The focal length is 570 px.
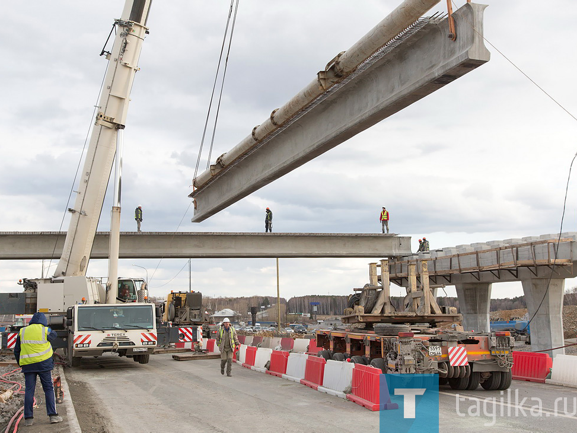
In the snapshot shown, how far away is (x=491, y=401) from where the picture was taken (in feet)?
35.3

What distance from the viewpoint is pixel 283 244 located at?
36220mm

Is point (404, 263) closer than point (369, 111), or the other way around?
point (369, 111)

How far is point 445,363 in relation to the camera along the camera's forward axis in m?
11.6

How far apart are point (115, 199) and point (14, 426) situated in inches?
417

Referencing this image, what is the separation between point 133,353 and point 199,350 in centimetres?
767

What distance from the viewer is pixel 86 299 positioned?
17.7m

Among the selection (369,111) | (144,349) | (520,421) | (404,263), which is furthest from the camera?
(404,263)

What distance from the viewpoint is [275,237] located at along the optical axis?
36.2 m

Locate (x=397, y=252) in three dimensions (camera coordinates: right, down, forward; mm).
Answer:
(6963, 2302, 36819)

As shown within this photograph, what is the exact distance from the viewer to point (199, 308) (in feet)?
103

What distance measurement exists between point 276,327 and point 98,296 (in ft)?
152

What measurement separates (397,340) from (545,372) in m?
4.75

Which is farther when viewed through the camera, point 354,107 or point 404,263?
point 404,263

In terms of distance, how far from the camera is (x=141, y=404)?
10.8 meters

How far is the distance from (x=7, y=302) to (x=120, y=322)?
424 cm

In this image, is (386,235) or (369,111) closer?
(369,111)

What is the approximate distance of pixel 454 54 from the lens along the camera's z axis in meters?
9.11

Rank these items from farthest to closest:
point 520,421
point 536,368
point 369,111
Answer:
1. point 536,368
2. point 369,111
3. point 520,421

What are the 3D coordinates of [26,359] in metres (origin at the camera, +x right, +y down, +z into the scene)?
(-3.90, 2.12, 8.55)

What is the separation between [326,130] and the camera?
42.2 feet

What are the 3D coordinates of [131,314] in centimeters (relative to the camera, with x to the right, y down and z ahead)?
(-461, 289, 1694)

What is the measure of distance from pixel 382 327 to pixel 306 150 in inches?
174
